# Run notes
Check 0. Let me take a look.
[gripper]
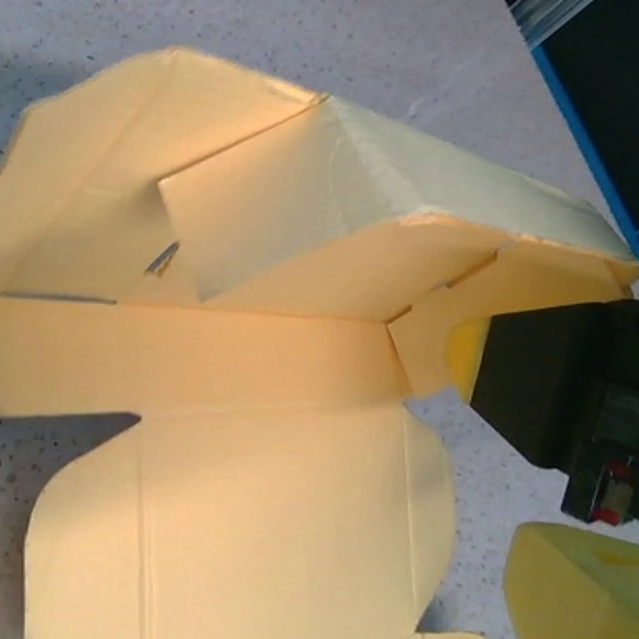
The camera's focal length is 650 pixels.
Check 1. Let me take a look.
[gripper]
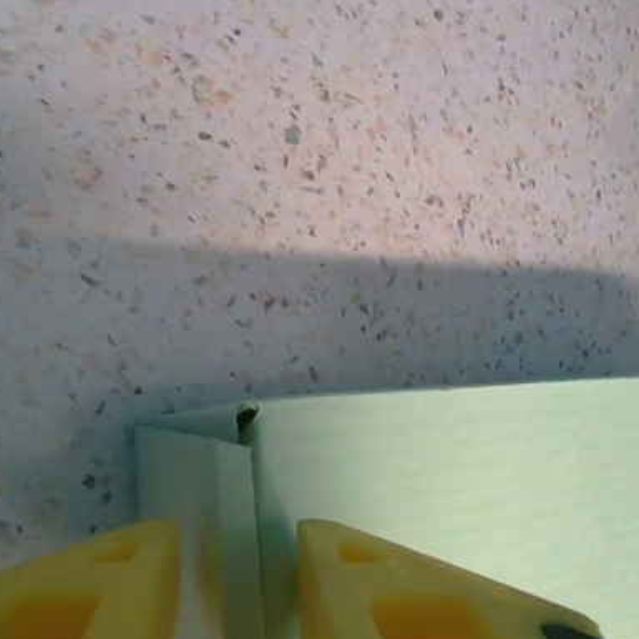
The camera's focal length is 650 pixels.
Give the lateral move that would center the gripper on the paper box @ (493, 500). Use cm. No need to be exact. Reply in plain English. Taken left-right from the claw, the paper box @ (493, 500) is located 5 cm to the right.
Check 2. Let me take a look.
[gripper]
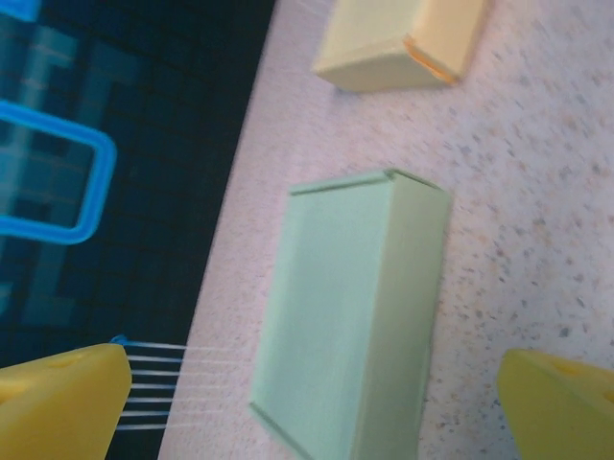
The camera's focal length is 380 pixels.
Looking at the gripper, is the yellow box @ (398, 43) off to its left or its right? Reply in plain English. Aligning the TCP with the yellow box @ (398, 43) requires a shift to the right.
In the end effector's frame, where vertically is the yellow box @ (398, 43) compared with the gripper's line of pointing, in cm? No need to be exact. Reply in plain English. To bring the jaws onto the yellow box @ (398, 43) vertically in the wrist view, the gripper should travel 7 cm up.
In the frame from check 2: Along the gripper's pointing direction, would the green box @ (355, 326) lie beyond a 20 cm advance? no
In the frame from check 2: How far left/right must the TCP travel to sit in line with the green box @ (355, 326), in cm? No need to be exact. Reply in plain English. The arm's lateral step to align the jaws with the green box @ (355, 326) is 2 cm to the right.
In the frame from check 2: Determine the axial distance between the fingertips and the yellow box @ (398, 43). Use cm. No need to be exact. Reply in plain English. The approach depth from the fingertips to the yellow box @ (398, 43) is about 15 cm.
